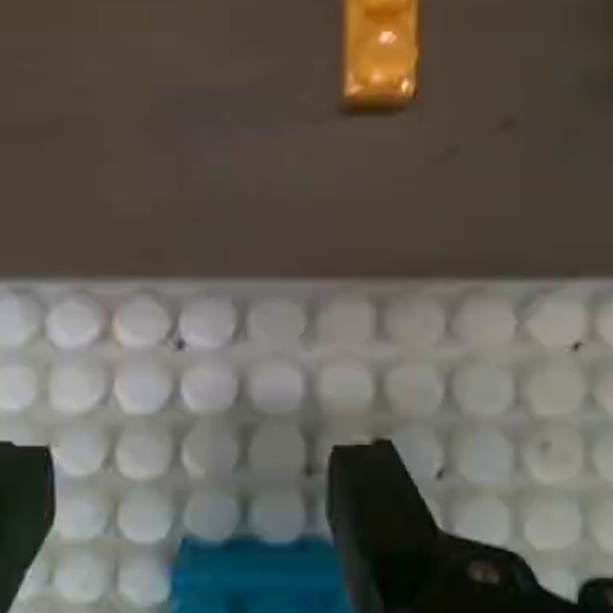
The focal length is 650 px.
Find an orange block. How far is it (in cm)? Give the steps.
Position in the image: (382, 54)
Endpoints: (346, 25), (418, 26)
Size in pixels = sqrt((418 - 346)^2 + (26 - 25)^2) = 72 px
Physical size ≈ 3.1 cm
Depth = focal length * physical size / size in pixels = 650 * 3.1 / 72 = 28.0 cm
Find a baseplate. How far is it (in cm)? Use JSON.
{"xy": [192, 403], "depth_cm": 30.0}
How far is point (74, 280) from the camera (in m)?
0.33
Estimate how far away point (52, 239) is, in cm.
33.6
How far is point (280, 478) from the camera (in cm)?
30.5
